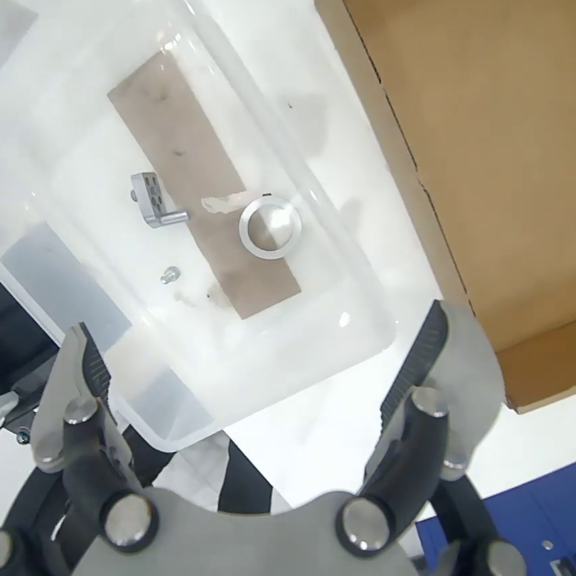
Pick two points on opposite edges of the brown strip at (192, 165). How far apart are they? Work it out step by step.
Real size ≈ 21.6 cm
Endpoints: (136, 70), (274, 304)
Apparent size = √((274 − 136)² + (304 − 70)²) = 272 px
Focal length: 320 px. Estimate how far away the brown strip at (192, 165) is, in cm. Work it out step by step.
Distance from the camera = focal length × real size / apparent size = 320 × 21.6 / 272 = 25.4 cm
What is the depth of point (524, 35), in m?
0.20
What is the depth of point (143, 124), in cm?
24.9
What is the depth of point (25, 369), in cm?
72.0
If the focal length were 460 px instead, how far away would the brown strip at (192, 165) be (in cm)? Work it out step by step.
Distance from the camera = focal length × real size / apparent size = 460 × 21.6 / 272 = 36.5 cm
